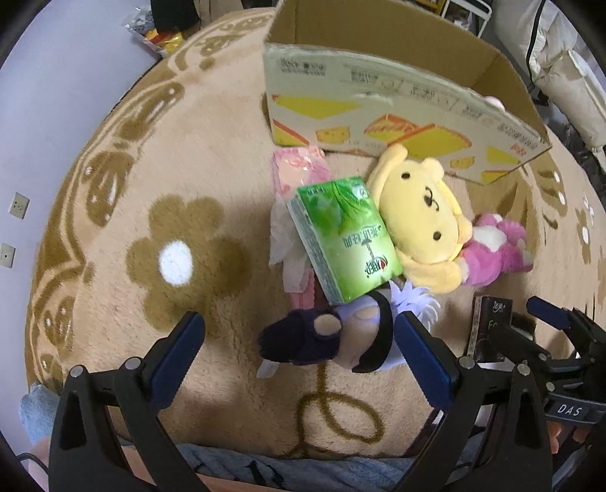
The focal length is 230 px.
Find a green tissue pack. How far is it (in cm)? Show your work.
Position in the image: (345, 240)
Opposite edges: (322, 183), (368, 291)
Apparent size = sqrt((368 - 322)^2 + (291 - 183)^2) = 117 px
Actual size: about 7.0 cm
Depth = focal length * actual size / apparent size = 230 * 7.0 / 117 = 13.8 cm
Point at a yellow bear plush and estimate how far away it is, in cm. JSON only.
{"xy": [428, 228], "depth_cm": 14.0}
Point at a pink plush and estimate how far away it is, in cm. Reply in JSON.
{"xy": [495, 250], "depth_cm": 14.5}
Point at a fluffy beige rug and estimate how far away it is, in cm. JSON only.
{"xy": [171, 180], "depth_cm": 19.0}
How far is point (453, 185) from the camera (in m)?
0.197
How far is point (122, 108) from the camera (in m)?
0.232
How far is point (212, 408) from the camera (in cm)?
14.6
